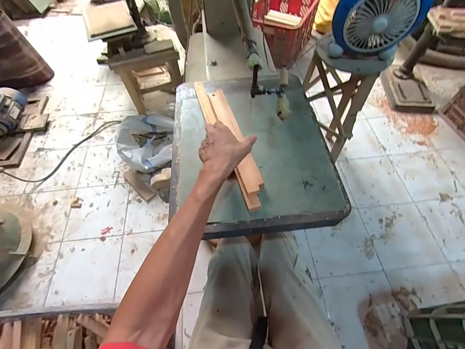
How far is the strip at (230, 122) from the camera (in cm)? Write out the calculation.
Edges: (212, 93), (256, 191)
Physical size ≈ 25.0 cm
Apparent size = √((256 − 212)² + (191 − 93)²) = 107 px
Focal length ≈ 230 px
Distance from the camera = focal length × physical size ÷ apparent size = 230 × 25.0 ÷ 107 = 53.7 cm
